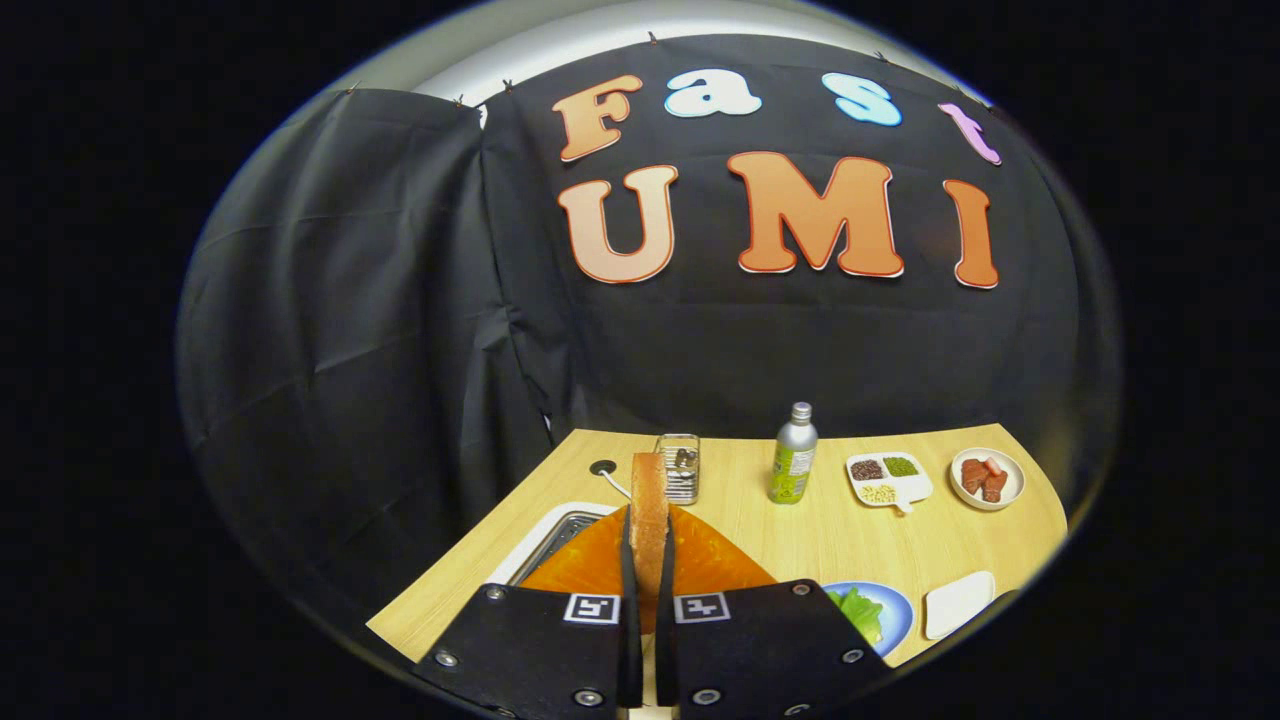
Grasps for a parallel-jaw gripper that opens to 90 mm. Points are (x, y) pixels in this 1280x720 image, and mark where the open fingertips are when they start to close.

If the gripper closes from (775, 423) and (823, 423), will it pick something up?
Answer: Yes

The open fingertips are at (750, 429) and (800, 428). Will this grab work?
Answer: No

